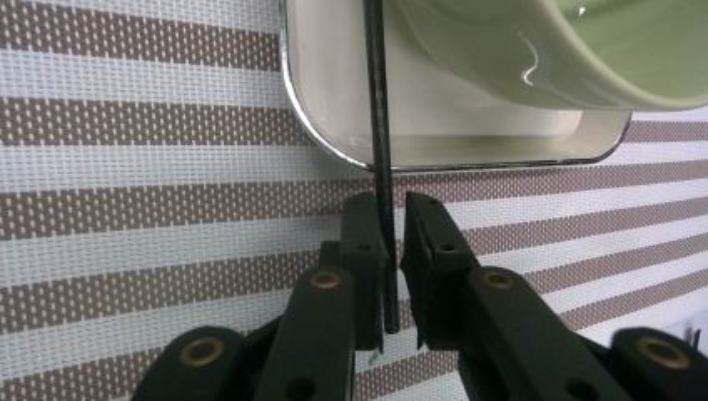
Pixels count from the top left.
**Question:** I want the one farther from the camera, the striped placemat seen at [126, 167] or the green bowl seen at [566, 50].
**Answer:** the striped placemat

**Question:** depth of the white dish seen at [434, 126]
**Answer:** 132 millimetres

**Question:** which one is more distant the spot at pixel [533, 268] or the spot at pixel [177, 64]
**Answer:** the spot at pixel [533, 268]

